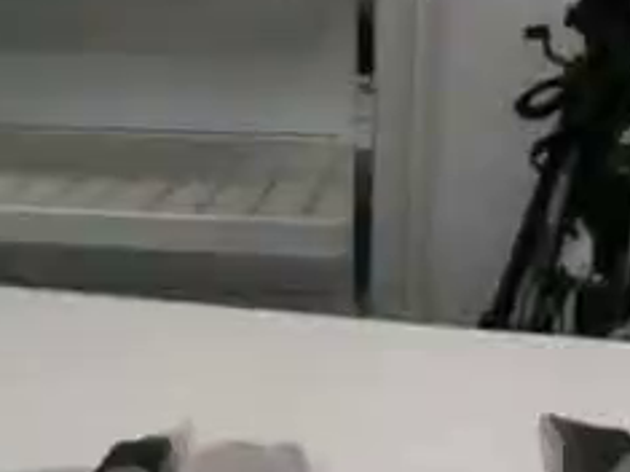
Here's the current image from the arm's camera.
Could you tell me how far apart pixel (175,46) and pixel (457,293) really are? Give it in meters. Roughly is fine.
0.58m
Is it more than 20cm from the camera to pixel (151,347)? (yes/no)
Yes
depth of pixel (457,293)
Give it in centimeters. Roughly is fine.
143cm
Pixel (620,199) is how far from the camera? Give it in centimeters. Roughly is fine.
87cm
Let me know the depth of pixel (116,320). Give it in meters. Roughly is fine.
0.53m
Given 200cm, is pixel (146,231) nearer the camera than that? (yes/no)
Yes
